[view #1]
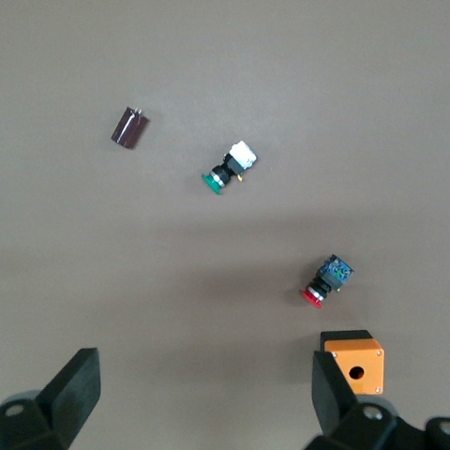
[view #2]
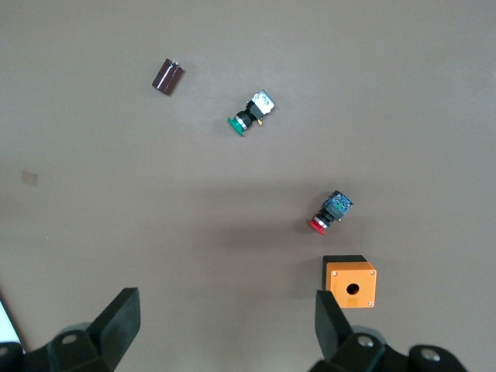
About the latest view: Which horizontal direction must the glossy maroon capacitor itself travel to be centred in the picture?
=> Right
